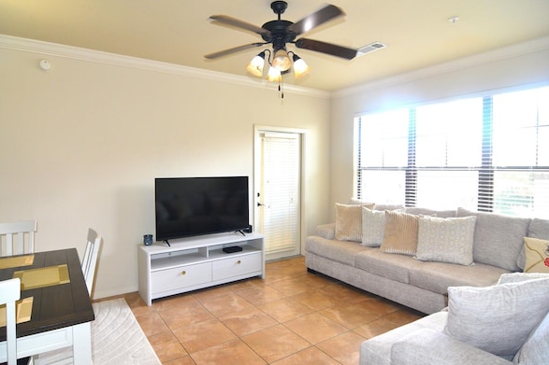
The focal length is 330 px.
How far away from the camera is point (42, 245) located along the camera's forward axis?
3322mm

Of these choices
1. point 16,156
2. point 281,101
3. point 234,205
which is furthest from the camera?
point 281,101

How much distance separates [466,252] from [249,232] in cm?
256

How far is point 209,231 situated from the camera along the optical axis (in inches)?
161

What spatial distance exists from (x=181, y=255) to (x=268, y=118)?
2.36 m

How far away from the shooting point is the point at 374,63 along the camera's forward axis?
4028mm

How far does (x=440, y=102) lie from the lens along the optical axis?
419 cm

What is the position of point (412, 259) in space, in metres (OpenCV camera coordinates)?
(1.49, 0.82, 3.56)

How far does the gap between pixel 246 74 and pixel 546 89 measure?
11.1 ft

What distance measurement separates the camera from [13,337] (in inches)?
51.0

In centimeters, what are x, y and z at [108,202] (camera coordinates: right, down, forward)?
(-189, 22, 366)

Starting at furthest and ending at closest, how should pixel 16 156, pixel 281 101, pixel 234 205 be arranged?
pixel 281 101 → pixel 234 205 → pixel 16 156

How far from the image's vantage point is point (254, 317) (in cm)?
327

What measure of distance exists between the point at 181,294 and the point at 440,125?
152 inches

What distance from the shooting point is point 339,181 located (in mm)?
5608

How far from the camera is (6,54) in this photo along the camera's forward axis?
309cm

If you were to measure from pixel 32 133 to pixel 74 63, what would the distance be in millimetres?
854

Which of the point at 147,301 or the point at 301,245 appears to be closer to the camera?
the point at 147,301

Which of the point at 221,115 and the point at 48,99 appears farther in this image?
the point at 221,115

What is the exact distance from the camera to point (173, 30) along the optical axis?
9.66ft

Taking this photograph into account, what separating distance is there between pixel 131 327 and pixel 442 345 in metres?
2.64

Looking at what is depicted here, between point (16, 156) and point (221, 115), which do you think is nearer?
point (16, 156)

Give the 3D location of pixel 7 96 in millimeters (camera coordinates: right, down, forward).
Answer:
(-2630, -846, 3110)
